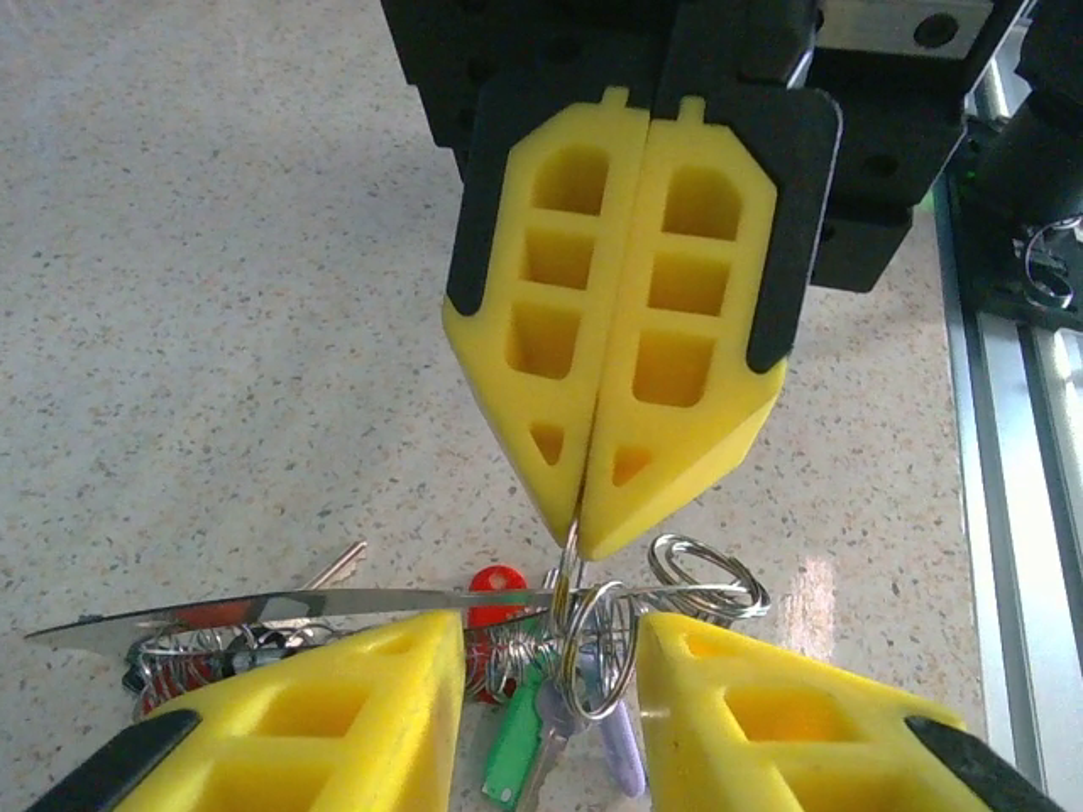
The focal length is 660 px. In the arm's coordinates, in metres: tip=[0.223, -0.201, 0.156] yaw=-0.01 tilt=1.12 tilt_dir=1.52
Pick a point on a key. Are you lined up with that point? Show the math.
Key: pixel (547, 753)
Where the gripper would land if lowered vertically: (509, 782)
Gap right in the picture ~ 0.012 m
Gap up in the picture ~ 0.009 m
Picture right, in the arm's axes = (cos(yaw), sin(yaw)) = (cos(-0.01), sin(-0.01)) = (1.000, -0.010)
Picture up, in the arm's axes = (-sin(yaw), cos(yaw)) = (0.010, 1.000)
Move = gap right * picture right + gap up * picture up = 0.012 * (1.000, -0.010) + 0.009 * (0.010, 1.000) = (0.012, 0.009) m
New position = tip + move = (0.223, -0.201) + (0.012, 0.009) = (0.235, -0.192) m
Length of the move = sqrt(0.012**2 + 0.009**2) = 0.015 m
Lined up (within 0.02 m)? 0.015 < 0.02, so yes
